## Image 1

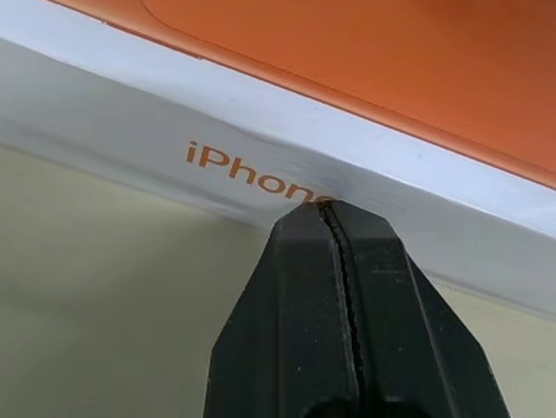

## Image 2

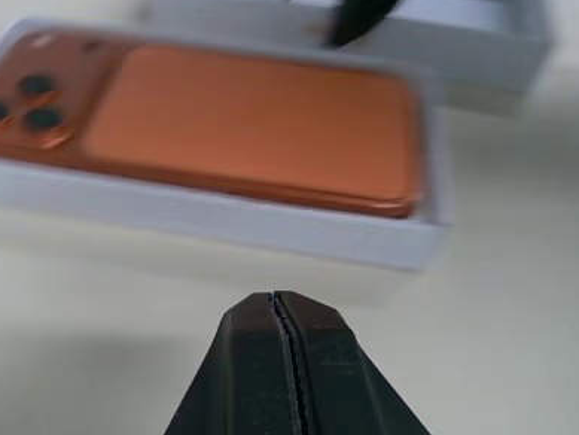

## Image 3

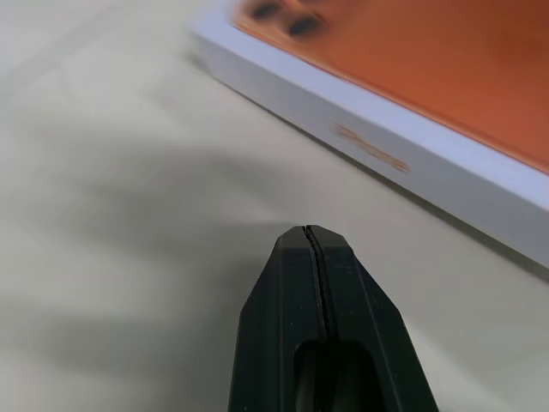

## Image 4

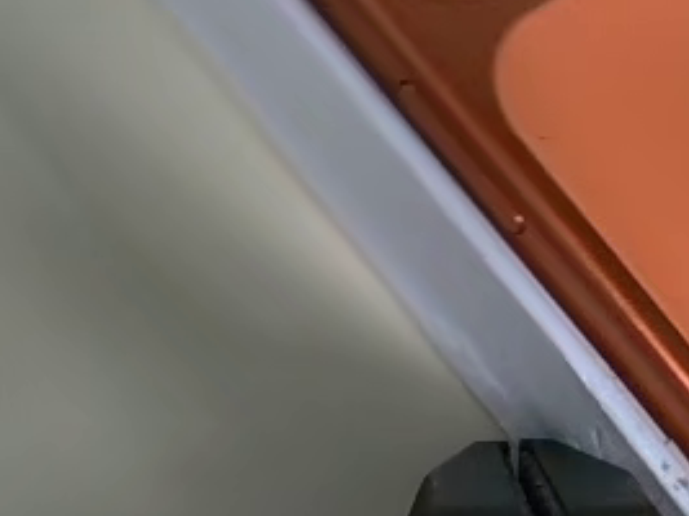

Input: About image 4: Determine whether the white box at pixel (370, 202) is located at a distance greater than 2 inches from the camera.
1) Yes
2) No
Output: 1
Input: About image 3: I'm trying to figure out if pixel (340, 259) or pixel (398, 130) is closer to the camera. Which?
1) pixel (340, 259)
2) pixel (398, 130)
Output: 1
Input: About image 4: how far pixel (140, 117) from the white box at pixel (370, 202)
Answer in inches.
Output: 1.0 inches
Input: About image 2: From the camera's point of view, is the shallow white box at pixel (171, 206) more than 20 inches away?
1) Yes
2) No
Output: 2
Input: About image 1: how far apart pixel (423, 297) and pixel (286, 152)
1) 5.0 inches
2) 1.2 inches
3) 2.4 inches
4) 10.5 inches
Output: 2
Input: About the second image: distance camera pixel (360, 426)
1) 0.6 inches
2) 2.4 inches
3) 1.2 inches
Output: 2
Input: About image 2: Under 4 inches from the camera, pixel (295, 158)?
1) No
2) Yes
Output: 1
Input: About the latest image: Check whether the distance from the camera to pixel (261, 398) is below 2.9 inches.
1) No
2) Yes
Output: 1
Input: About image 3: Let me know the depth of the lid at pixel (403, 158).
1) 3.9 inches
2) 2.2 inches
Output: 1
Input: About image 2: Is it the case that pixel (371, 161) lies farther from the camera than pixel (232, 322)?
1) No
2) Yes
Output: 2
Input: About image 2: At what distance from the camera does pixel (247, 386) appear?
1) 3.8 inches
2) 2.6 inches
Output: 2
